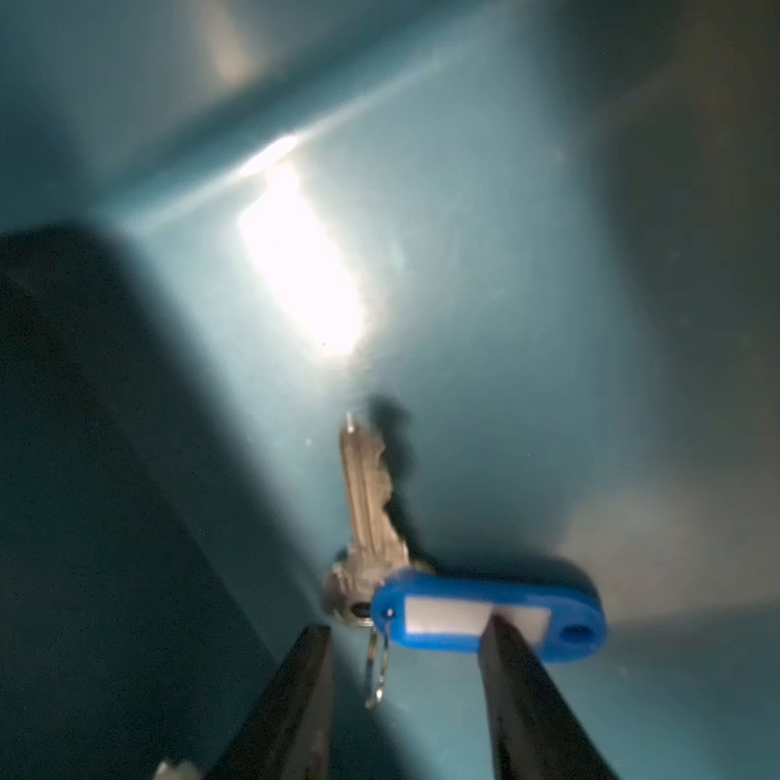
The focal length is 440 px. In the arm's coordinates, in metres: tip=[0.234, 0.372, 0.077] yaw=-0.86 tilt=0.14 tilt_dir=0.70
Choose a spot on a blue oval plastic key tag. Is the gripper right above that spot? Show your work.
Blue oval plastic key tag: at (431, 613)
Going straight down, the gripper lands at: (410, 634)
Gap right in the picture ≈ 0.005 m
Gap up in the picture ≈ 0.005 m
Picture right, in the arm's axes = (cos(yaw), sin(yaw)) = (cos(-0.86), sin(-0.86)) = (0.652, -0.758)
Picture up, in the arm's axes = (-sin(yaw), cos(yaw)) = (0.758, 0.652)
Move = gap right * picture right + gap up * picture up = 0.005 * (0.652, -0.758) + 0.005 * (0.758, 0.652) = (0.007, -0.001) m
Goal = tip + move = (0.234, 0.372) + (0.007, -0.001) = (0.241, 0.371) m
Length of the move = sqrt(0.007^2 + (-0.001)^2) = 0.007 m
Lined up (within 0.02 m)? 0.007 < 0.02, so yes
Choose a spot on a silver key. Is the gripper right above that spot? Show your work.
Silver key: at (375, 559)
Going straight down, the gripper lands at: (410, 634)
Gap right in the picture ≈ -0.008 m
Gap up in the picture ≈ 0.017 m
Picture right, in the arm's axes = (cos(yaw), sin(yaw)) = (cos(-0.86), sin(-0.86)) = (0.652, -0.758)
Picture up, in the arm's axes = (-sin(yaw), cos(yaw)) = (0.758, 0.652)
Move = gap right * picture right + gap up * picture up = -0.008 * (0.652, -0.758) + 0.017 * (0.758, 0.652) = (0.008, 0.017) m
Goal = tip + move = (0.234, 0.372) + (0.008, 0.017) = (0.242, 0.389) m
Length of the move = sqrt(0.008^2 + 0.017^2) = 0.019 m
Lined up (within 0.02 m)? 0.019 < 0.02, so yes
